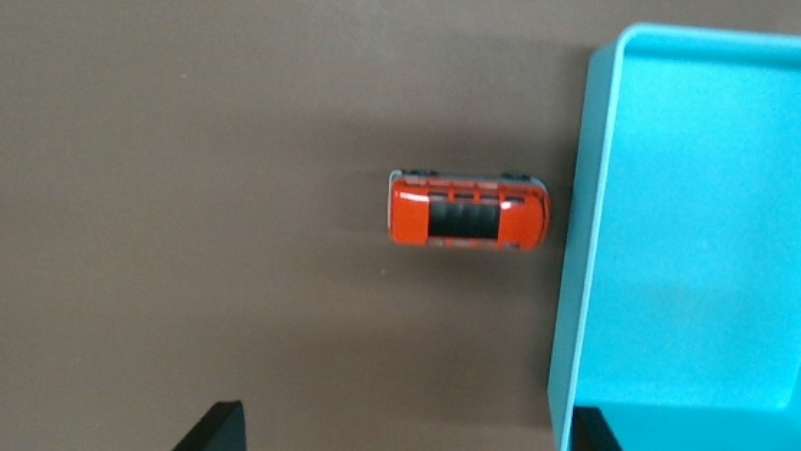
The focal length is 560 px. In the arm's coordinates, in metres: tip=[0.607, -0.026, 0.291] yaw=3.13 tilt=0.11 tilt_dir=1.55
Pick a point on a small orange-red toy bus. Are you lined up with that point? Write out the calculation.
Small orange-red toy bus: at (438, 208)
Where the gripper would land: (431, 227)
Offset right in the image ≈ 0.006 m
Offset up in the image ≈ 0.013 m
Image right, in the arm's axes = (cos(yaw), sin(yaw)) = (cos(3.13), sin(3.13)) = (-1.000, 0.012)
Image up, in the arm's axes = (-sin(yaw), cos(yaw)) = (-0.012, -1.000)
Move = offset right * image right + offset up * image up = 0.006 * (-1.000, 0.012) + 0.013 * (-0.012, -1.000) = (-0.006, -0.013) m
Goal = tip + move = (0.607, -0.026) + (-0.006, -0.013) = (0.601, -0.039) m
Length of the move = sqrt((-0.006)^2 + (-0.013)^2) = 0.014 m
Lined up (within 0.02 m)? 0.014 < 0.02, so yes
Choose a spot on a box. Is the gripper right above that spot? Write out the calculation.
Box: at (731, 326)
Where the gripper would land: (431, 227)
Offset right in the image ≈ 0.254 m
Offset up in the image ≈ -0.106 m
Image right, in the arm's axes = (cos(yaw), sin(yaw)) = (cos(3.13), sin(3.13)) = (-1.000, 0.012)
Image up, in the arm's axes = (-sin(yaw), cos(yaw)) = (-0.012, -1.000)
Move = offset right * image right + offset up * image up = 0.254 * (-1.000, 0.012) + (-0.106) * (-0.012, -1.000) = (-0.253, 0.109) m
Goal = tip + move = (0.607, -0.026) + (-0.253, 0.109) = (0.354, 0.083) m
Length of the move = sqrt((-0.253)^2 + 0.109^2) = 0.275 m
Lined up (within 0.02 m)? 0.275 >= 0.02, so no
